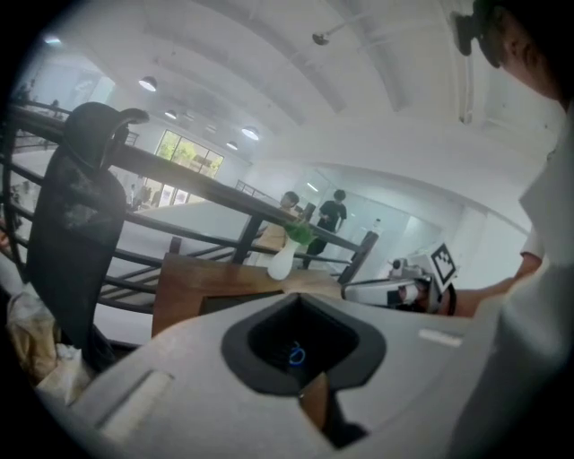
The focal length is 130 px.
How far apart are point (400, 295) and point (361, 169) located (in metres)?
2.468

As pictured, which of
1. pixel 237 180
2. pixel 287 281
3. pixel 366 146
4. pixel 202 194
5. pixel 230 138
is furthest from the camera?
pixel 237 180

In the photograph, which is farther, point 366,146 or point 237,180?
point 237,180

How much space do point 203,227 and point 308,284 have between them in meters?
1.784

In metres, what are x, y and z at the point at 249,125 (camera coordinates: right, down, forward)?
(-1.783, -4.105, 4.519)

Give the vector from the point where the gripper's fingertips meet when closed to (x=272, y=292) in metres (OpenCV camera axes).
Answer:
(-0.078, 0.154, 0.289)

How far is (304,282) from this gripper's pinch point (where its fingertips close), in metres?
0.663

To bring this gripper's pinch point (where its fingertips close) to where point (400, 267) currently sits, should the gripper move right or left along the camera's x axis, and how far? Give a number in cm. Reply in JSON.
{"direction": "right", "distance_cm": 17.2}

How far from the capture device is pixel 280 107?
318.4cm

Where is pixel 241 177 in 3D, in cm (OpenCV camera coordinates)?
(-274.5, -258.1, 657.1)

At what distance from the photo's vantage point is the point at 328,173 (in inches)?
168.33

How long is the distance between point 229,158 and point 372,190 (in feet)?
21.354

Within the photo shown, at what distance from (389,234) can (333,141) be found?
2.831 meters

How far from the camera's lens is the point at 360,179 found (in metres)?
3.937

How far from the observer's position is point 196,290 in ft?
1.061

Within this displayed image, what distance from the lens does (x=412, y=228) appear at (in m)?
2.912

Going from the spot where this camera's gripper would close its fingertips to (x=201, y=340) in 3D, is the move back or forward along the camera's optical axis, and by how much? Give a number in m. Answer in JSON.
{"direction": "back", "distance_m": 0.063}

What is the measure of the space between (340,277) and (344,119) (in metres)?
3.412

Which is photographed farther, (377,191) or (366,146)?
(377,191)

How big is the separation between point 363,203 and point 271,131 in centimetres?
440.8

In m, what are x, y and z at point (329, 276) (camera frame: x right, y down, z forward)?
(0.274, 0.384, 0.997)

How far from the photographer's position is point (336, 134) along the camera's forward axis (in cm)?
267.0

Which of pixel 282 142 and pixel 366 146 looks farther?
pixel 282 142

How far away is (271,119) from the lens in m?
3.952

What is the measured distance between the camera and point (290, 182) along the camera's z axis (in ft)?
12.486

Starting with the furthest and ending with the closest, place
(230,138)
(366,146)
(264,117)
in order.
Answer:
(230,138), (264,117), (366,146)

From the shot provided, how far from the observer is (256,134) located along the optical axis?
311.5 centimetres
